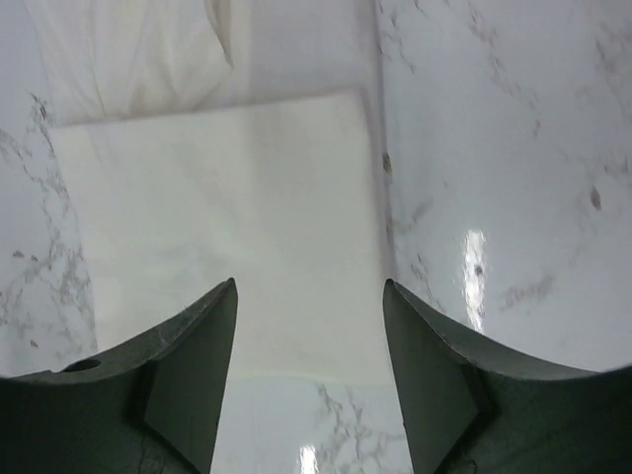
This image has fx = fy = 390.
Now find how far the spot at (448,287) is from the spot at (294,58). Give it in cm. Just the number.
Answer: 19.1
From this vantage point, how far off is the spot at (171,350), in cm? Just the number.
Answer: 8.4
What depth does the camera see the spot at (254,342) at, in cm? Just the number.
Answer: 31.4
